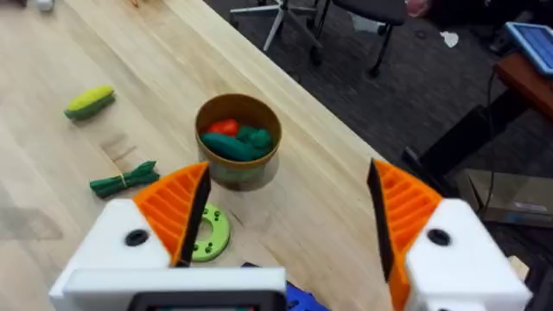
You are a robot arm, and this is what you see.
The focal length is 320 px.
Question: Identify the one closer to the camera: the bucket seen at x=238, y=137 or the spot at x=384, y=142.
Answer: the bucket seen at x=238, y=137

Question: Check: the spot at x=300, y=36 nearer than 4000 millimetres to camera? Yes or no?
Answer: yes

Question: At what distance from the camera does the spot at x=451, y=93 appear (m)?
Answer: roughly 2.243 metres

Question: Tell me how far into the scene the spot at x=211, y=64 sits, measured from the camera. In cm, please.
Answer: roughly 70.5 centimetres

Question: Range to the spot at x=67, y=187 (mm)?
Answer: roughly 496 millimetres

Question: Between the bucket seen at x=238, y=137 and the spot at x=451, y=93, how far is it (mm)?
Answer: roughly 2175 millimetres

